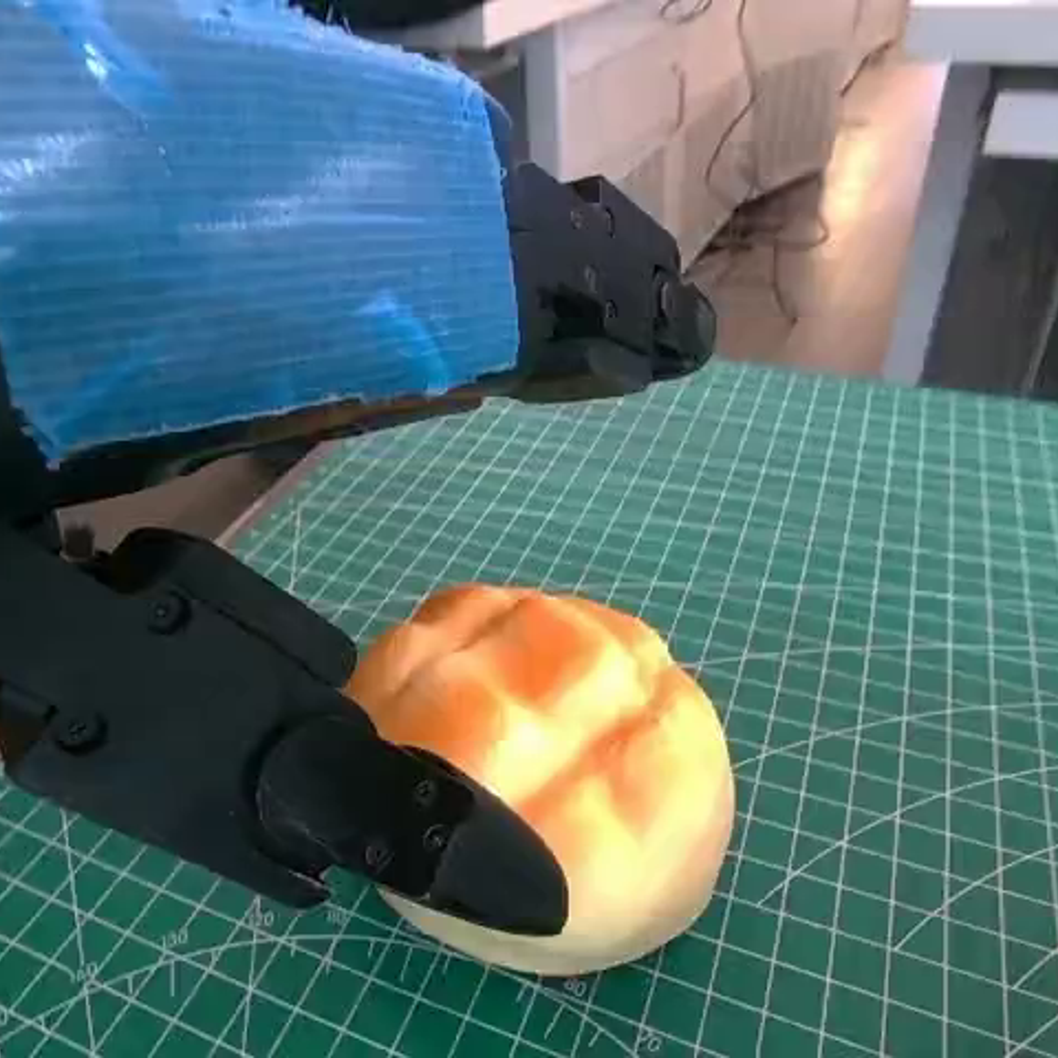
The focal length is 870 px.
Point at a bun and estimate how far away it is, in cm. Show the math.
Pixel: (576, 739)
Endpoints: (518, 588), (580, 976)
Size in the image = √((580 − 518)² + (976 − 588)²) = 393 px
Actual size ≈ 6.8 cm
Distance = focal length × actual size / size in the image = 870 × 6.8 / 393 = 15.1 cm
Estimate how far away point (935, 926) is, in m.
0.16
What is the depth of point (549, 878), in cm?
10.6
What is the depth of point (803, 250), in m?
2.39
